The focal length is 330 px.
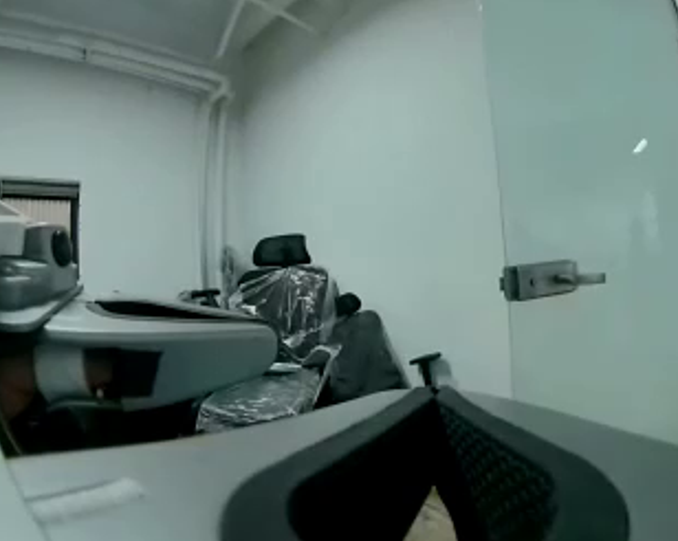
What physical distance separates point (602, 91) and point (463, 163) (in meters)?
0.931

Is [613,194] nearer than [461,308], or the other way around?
[613,194]

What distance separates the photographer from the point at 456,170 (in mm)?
1526

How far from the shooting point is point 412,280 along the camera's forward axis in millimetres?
1750

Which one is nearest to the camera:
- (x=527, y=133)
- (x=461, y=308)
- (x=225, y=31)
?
(x=527, y=133)

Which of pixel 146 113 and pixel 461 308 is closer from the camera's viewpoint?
pixel 461 308

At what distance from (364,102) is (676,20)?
171.1cm

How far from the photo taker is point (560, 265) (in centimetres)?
57.0

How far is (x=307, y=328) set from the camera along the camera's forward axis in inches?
63.26

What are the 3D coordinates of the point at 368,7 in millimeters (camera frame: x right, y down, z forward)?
(102, -1806, 1915)

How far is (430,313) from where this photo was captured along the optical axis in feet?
5.523

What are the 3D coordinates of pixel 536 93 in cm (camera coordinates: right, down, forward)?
(40.5, -38.4, 56.3)

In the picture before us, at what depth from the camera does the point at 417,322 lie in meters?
1.746

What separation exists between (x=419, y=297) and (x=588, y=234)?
3.847 ft

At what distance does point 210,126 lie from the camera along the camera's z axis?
2.906 meters

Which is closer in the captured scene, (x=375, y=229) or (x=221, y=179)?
(x=375, y=229)

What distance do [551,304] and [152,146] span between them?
3.073 meters

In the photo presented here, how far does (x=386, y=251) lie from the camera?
1865 millimetres

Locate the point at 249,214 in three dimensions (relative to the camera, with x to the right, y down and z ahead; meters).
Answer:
(-0.757, -0.458, 2.851)

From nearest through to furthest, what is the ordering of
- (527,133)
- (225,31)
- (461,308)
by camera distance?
(527,133), (461,308), (225,31)

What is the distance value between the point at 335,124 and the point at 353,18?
818 mm

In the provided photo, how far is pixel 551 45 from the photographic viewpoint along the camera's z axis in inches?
22.09

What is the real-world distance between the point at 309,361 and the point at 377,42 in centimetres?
192.0
